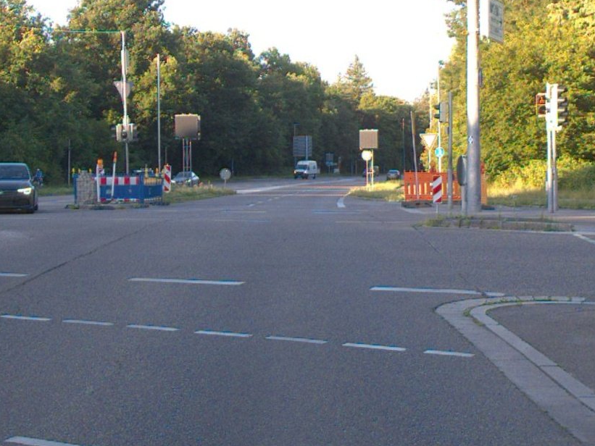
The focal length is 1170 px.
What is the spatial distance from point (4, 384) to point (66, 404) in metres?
0.84

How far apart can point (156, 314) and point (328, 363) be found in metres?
3.00

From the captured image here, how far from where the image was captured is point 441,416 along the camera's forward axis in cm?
688

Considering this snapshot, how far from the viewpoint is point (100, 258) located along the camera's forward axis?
56.9 ft

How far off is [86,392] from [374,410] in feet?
6.30

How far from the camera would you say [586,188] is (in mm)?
49646

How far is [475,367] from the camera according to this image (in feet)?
27.7

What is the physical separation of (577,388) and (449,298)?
4.47 m

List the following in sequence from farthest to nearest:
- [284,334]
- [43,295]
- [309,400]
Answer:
[43,295], [284,334], [309,400]

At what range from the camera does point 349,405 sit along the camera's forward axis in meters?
7.26

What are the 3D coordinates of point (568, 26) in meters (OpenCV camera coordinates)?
(14.56, -10.08, 62.39)

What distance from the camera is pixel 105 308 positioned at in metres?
11.7

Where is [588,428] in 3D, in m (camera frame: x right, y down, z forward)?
(1.66, 1.11, 6.71)

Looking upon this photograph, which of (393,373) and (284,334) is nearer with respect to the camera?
(393,373)

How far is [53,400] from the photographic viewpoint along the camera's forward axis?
7.36 m

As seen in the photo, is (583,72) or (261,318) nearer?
(261,318)

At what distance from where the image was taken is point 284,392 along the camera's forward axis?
7665 millimetres

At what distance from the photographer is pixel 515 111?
60.1 meters

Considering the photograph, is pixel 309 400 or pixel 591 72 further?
pixel 591 72

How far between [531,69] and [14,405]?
56.3 meters

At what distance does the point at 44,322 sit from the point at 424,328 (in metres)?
3.48

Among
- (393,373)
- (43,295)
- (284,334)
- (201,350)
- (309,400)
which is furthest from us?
(43,295)

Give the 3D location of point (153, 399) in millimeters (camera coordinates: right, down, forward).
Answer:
(-908, 1056, 7430)
